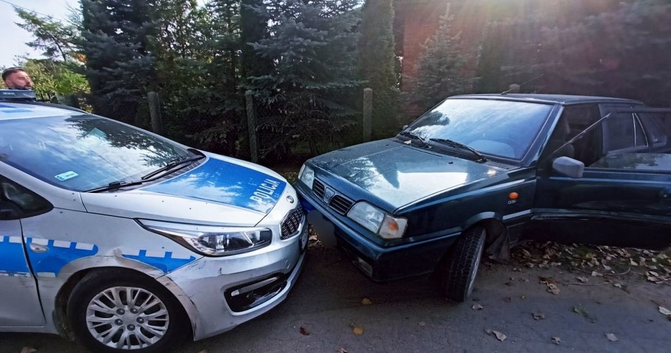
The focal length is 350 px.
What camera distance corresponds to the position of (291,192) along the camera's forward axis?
3.20 m

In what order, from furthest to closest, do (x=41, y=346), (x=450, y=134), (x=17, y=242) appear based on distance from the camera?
(x=450, y=134), (x=41, y=346), (x=17, y=242)

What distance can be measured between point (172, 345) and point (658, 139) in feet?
16.8

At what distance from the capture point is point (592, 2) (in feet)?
19.4

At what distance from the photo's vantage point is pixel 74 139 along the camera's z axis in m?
2.68

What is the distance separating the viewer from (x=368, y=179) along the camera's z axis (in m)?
2.93

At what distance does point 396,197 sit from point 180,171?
177 centimetres

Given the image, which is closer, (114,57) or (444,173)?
(444,173)

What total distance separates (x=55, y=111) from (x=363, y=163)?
9.09ft

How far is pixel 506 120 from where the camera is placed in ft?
11.1

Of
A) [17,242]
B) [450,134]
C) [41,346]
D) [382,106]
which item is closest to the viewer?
[17,242]

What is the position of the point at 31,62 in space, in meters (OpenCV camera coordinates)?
(-16.17, -6.05, 18.38)

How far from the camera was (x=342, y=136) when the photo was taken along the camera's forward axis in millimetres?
6793

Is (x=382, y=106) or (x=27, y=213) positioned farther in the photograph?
(x=382, y=106)

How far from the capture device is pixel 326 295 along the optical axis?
2.99m

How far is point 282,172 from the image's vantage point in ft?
21.7

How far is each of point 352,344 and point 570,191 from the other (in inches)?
92.9

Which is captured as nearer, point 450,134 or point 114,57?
point 450,134

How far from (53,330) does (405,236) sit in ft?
7.70

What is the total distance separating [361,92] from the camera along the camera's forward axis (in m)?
6.73

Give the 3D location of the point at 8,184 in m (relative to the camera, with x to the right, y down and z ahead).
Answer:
(-1.96, 0.05, 2.07)

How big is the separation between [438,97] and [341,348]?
19.2 feet

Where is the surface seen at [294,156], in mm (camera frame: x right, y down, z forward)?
(-841, -412, 7051)
